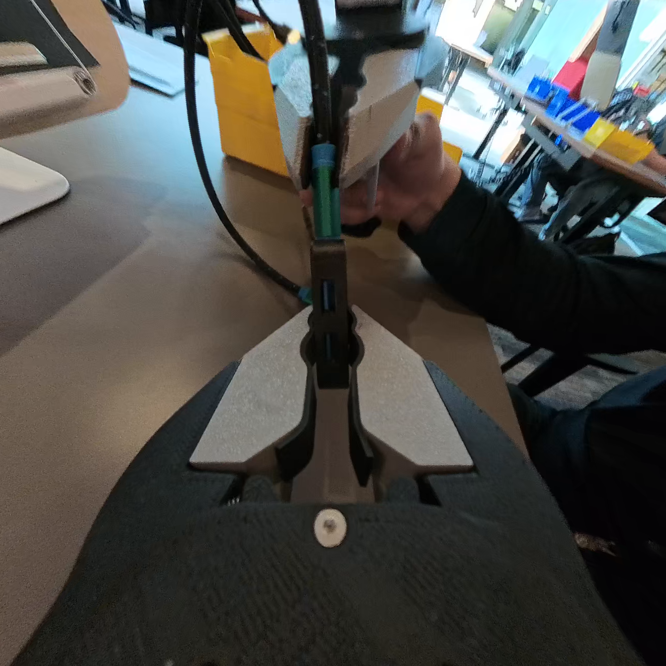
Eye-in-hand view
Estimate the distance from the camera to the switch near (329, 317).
109 millimeters

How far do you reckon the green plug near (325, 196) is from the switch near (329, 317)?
45 millimeters

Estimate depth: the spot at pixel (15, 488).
126 millimeters

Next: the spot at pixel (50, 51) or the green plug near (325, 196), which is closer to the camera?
the green plug near (325, 196)

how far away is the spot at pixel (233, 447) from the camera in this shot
68 millimeters

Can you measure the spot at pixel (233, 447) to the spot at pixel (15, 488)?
140 millimeters

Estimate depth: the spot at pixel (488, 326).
1574 millimeters

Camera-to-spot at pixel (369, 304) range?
268 millimeters

